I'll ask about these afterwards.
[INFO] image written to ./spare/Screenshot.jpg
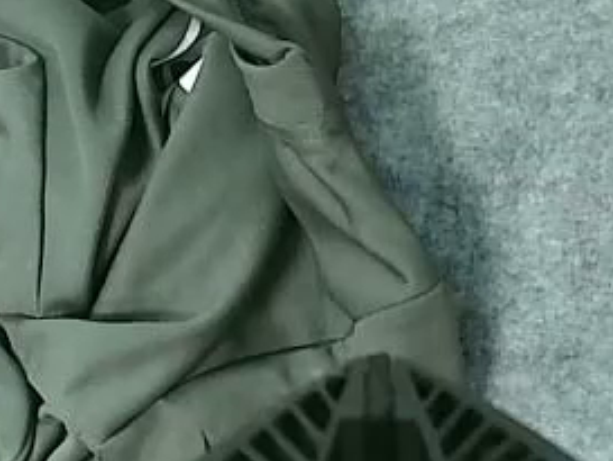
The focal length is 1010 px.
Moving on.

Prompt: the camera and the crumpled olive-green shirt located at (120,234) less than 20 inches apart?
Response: Yes.

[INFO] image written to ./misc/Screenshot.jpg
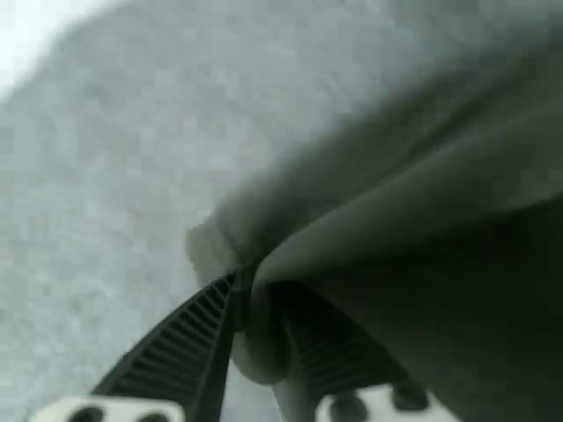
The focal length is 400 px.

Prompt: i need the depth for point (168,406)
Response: 3.0 inches.

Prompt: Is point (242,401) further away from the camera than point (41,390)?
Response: No.

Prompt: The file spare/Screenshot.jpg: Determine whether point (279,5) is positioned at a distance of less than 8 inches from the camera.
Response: No.

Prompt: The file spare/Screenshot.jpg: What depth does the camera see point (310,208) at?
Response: 11.1 inches.

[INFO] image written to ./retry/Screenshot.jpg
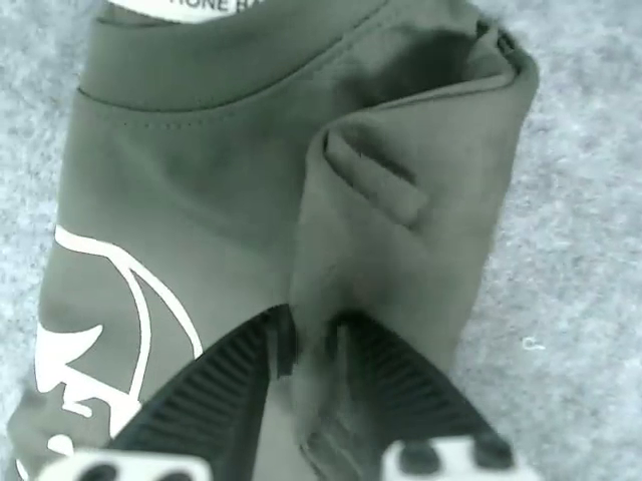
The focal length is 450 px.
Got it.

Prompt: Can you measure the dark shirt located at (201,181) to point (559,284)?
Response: 4.7 inches.

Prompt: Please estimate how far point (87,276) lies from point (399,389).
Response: 4.5 inches.

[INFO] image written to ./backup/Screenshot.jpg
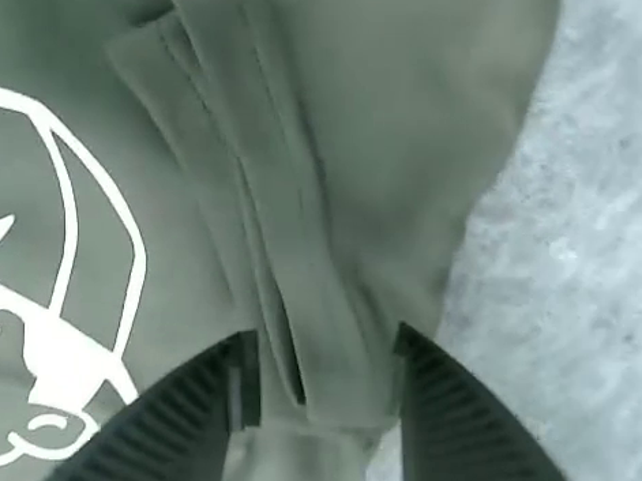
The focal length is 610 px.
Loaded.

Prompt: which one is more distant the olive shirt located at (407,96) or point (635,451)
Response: Point (635,451).

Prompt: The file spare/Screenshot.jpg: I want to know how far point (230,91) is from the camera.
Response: 11.7 inches.

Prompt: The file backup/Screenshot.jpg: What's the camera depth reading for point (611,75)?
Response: 6.2 inches.

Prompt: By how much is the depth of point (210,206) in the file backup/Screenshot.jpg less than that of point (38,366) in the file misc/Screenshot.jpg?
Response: 2.0 inches.

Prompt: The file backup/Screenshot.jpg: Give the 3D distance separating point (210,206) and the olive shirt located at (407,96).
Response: 2.1 inches.

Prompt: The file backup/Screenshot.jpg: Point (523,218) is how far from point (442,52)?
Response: 2.3 inches.

